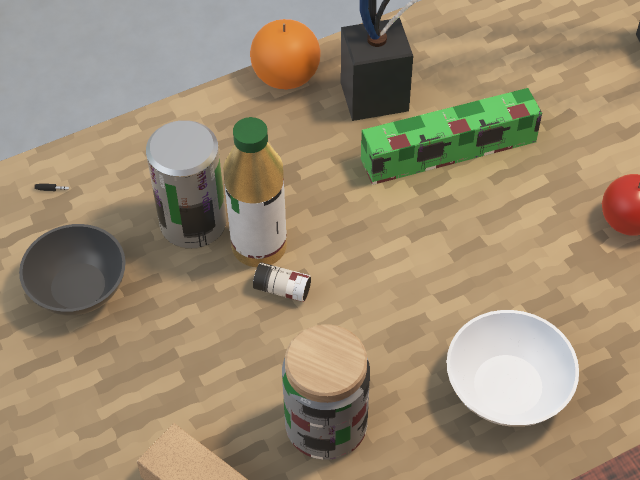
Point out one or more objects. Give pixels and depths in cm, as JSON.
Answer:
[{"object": "bowl", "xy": [72, 269], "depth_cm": 121.7}, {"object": "bottle", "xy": [255, 195], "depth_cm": 112.9}]

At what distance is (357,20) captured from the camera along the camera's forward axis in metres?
2.34

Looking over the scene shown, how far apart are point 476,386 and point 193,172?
0.32 m

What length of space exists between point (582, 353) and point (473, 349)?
10.3 cm

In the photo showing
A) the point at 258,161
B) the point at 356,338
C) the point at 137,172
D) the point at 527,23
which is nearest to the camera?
the point at 356,338

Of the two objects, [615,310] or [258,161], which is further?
[615,310]

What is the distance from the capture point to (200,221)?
1.20 m

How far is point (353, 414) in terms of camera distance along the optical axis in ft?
3.43

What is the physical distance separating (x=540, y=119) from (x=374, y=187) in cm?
18.1

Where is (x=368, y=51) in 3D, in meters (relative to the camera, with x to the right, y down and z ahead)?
(0.048, -0.188, 1.265)

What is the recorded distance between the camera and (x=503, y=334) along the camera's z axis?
115.7 centimetres

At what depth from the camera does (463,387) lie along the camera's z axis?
3.701 ft

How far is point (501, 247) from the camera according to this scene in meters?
1.23

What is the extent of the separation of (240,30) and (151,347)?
1.25 meters

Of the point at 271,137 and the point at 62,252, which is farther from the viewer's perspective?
the point at 271,137

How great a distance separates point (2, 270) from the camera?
1.22 metres

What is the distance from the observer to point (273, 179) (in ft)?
3.69

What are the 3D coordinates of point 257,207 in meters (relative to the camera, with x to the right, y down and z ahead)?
(-0.056, -0.029, 1.143)
